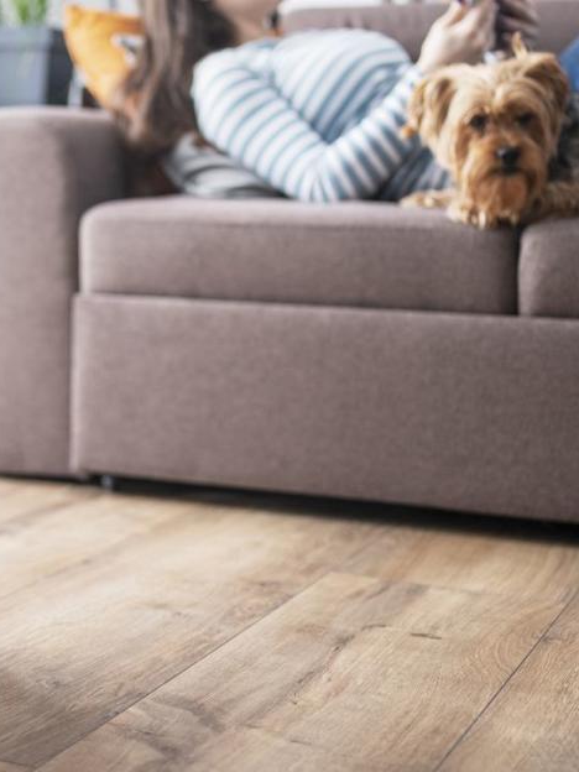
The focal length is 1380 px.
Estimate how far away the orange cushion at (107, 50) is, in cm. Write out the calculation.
Edge pixels: (104, 9), (105, 109)
Physical size ≈ 21.0 cm
Apparent size = √((105 - 104)² + (109 - 9)²) = 100 px
Depth = focal length · physical size / apparent size = 1380 · 21.0 / 100 = 289.8 cm
